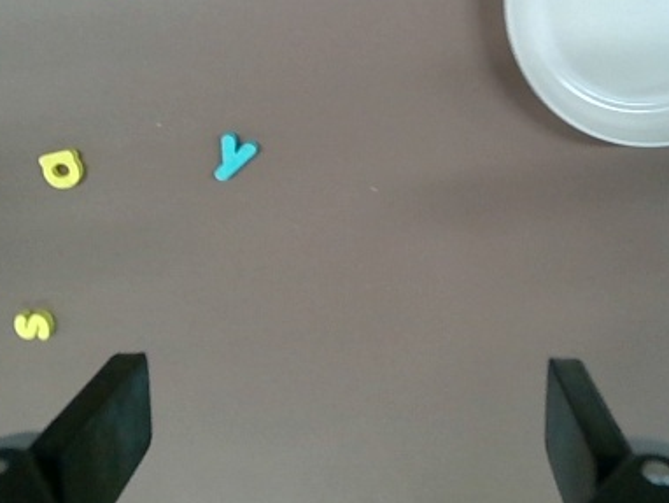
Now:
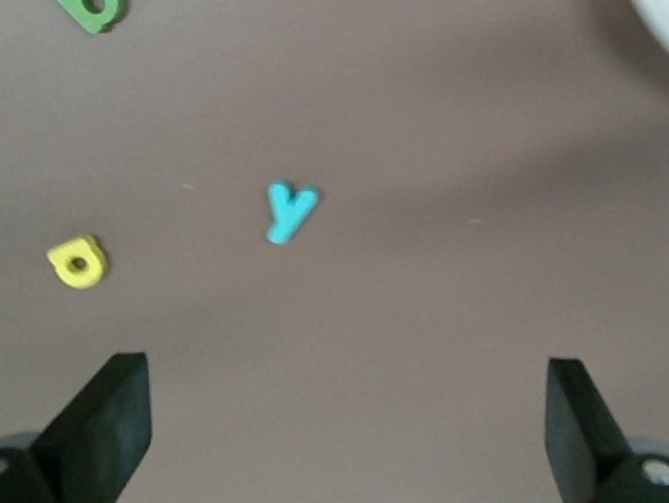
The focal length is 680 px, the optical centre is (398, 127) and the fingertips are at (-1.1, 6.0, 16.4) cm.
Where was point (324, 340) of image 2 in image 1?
[245, 262]
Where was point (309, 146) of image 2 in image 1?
[257, 111]
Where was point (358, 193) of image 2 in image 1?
[289, 153]
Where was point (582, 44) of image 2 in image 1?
[474, 73]
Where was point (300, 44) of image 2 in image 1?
[264, 34]
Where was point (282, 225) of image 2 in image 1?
[226, 167]
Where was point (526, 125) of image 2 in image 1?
[426, 126]
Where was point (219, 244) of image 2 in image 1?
[175, 173]
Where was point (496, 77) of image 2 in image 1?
[408, 86]
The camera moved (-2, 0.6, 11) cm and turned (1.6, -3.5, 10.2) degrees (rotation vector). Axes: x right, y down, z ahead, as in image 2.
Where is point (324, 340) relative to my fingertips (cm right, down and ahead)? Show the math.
In image 1: (245, 262)
Lens distortion: small
Corrected for the turn = (245, 262) rotated by (-1.6, 3.5, -10.2) degrees = (315, 301)
Parallax in y = 301 - 340 = -39 px
Pixels from centre = 301 - 127 = 174 px
Depth = (focal length * move down - pixels from centre * move ahead) / parallax = (680 * 0.6 - 174 * 11) / (-39) = (408 - 1914) / (-39) = -1506 / (-39) = 38.6 cm
Right of the camera = (x - centre x) * depth / focal length = (324 - 398) * 38.6 / 680 = -4.2 cm
Down from the camera = (y - centre y) * depth / focal length = (340 - 127) * 38.6 / 680 = 12.1 cm
Offset = (right, down, depth) - fingertips = (-4.2, 12.1, 38.6) - (-1.1, 6.0, 16.4) = (-3.1, 6.1, 22.2) cm
Would closing now pinch that exact spot? no
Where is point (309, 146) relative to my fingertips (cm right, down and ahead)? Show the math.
In image 1: (257, 111)
Lens distortion: small
Corrected for the turn = (257, 111) rotated by (-1.6, 3.5, -10.2) degrees = (301, 151)
Parallax in x = 301 - 309 = -8 px, too small to triangulate
Depth by eye: about 34.9 cm
Right of the camera = (x - centre x) * depth / focal length = (309 - 398) * 34.9 / 680 = -4.6 cm
Down from the camera = (y - centre y) * depth / focal length = (146 - 127) * 34.9 / 680 = 1.0 cm
Offset = (right, down, depth) - fingertips = (-4.6, 1.0, 34.9) - (-1.1, 6.0, 16.4) = (-3.5, -5.0, 18.5) cm
Would closing now pinch that exact spot? no
